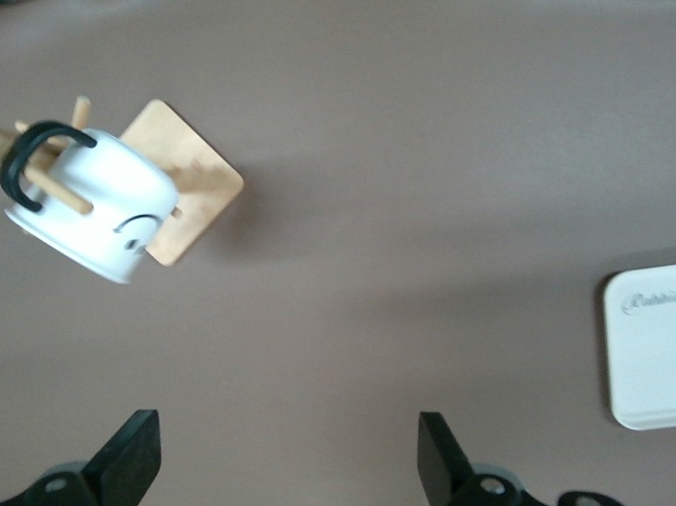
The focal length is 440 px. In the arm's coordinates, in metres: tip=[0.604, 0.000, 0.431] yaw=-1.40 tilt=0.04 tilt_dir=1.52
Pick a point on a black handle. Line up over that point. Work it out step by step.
Black handle: pixel (13, 165)
Spot straight below the gripper: (323, 289)
Gap right in the picture ≈ -0.181 m
Gap up in the picture ≈ 0.122 m
Picture right, in the arm's axes = (cos(yaw), sin(yaw)) = (cos(-1.40), sin(-1.40)) = (0.170, -0.985)
Picture up, in the arm's axes = (-sin(yaw), cos(yaw)) = (0.985, 0.170)
Move = gap right × picture right + gap up × picture up = -0.181 × (0.170, -0.985) + 0.122 × (0.985, 0.170) = (0.089, 0.199) m
Target = tip + move = (0.604, 0.000) + (0.089, 0.199) = (0.693, 0.199) m
Distance to move = √(0.089² + 0.199²) = 0.218 m
Lined up already (within 0.02 m)? 0.218 ≥ 0.02, so no
